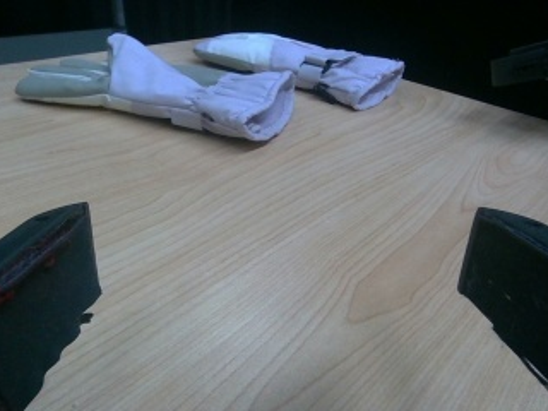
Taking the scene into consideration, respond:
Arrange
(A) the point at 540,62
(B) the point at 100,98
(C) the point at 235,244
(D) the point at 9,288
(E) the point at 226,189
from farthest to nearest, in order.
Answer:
(A) the point at 540,62 → (B) the point at 100,98 → (E) the point at 226,189 → (C) the point at 235,244 → (D) the point at 9,288

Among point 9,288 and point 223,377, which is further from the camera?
point 223,377

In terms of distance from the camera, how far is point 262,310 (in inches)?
6.42

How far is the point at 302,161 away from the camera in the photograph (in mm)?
280

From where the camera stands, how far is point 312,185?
0.254 metres

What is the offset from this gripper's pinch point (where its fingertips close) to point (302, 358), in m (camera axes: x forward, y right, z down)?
(0.033, 0.011, 0.052)

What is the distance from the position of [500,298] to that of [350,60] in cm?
37.7

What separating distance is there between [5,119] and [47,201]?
14.2 cm

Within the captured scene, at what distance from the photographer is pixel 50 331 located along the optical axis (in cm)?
6.8

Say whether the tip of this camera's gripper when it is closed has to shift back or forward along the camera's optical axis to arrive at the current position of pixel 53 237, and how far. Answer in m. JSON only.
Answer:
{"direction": "back", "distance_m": 0.044}

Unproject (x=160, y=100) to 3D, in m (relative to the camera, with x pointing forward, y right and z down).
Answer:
(0.289, -0.091, -0.084)

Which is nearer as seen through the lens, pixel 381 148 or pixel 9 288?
pixel 9 288

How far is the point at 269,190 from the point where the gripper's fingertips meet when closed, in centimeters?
13.0

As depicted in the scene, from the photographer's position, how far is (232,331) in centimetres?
15.2

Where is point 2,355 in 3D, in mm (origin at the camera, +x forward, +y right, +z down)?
(56, -43, 24)

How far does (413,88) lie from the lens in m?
0.456

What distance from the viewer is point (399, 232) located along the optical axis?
22.2 cm

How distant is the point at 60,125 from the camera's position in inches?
11.42

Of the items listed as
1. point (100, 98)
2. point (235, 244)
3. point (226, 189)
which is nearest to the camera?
point (235, 244)

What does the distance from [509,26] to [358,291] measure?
44.2 cm

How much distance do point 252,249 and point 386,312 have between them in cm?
7.1

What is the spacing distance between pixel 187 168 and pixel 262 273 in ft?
0.357

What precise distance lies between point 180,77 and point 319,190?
0.513ft

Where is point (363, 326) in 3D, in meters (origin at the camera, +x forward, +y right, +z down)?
(0.163, 0.038, 0.052)

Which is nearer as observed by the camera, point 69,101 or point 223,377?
point 223,377

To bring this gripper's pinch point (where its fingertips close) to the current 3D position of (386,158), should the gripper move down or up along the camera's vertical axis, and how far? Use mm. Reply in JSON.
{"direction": "up", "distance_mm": 44}

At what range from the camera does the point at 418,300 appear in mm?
180
